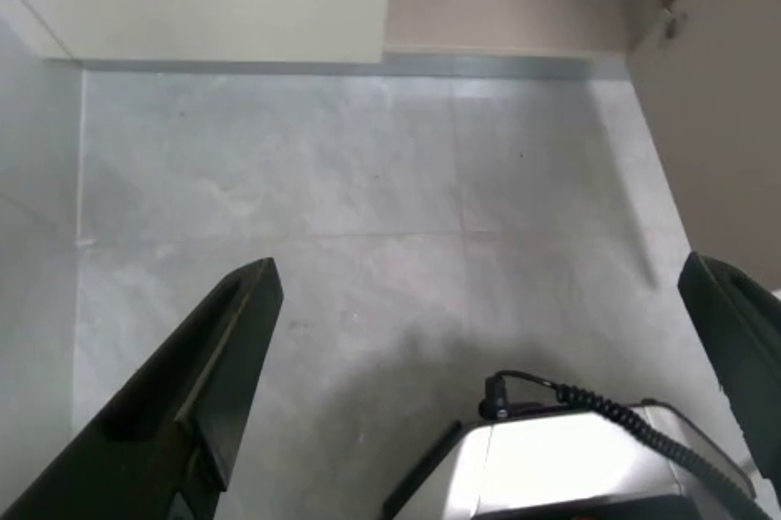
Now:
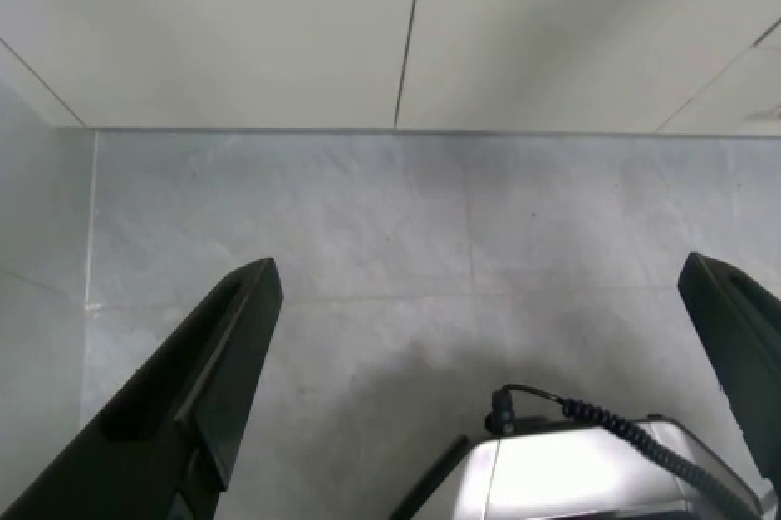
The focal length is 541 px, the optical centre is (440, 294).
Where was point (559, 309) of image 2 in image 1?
[547, 248]
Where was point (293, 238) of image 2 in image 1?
[283, 176]
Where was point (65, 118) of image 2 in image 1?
[52, 48]
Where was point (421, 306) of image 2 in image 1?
[411, 243]
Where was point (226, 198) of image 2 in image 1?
[216, 137]
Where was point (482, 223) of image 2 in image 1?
[471, 163]
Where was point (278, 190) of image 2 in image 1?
[267, 129]
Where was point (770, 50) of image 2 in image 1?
out of view
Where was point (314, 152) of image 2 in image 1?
[303, 91]
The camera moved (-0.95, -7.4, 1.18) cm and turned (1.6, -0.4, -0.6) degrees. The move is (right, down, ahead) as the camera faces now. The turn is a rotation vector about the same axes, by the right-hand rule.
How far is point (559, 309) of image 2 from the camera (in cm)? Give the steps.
In image 1: (547, 248)
Lens distortion: small
Corrected for the turn = (547, 248) rotated by (-1.6, 0.4, 0.6) degrees = (551, 264)
Shift in y = 264 − 309 = -45 px
Pixels from centre = 264 − 294 = -30 px
Depth = (focal length × move down − pixels from centre × move ahead) / shift = (541 × (-7.4) − (-30) × 1.18) / (-45) = (-4003.4 − (-35.4)) / (-45) = -3968 / (-45) = 88.2 cm
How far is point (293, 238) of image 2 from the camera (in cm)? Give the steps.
In image 1: (283, 176)
Lens distortion: small
Corrected for the turn = (283, 176) rotated by (-1.6, 0.4, 0.6) degrees = (289, 190)
Shift in y = 190 − 238 = -48 px
Pixels from centre = 190 − 294 = -104 px
Depth = (focal length × move down − pixels from centre × move ahead) / shift = (541 × (-7.4) − (-104) × 1.18) / (-48) = (-4003.4 − (-122.72)) / (-48) = -3880.68 / (-48) = 80.8 cm
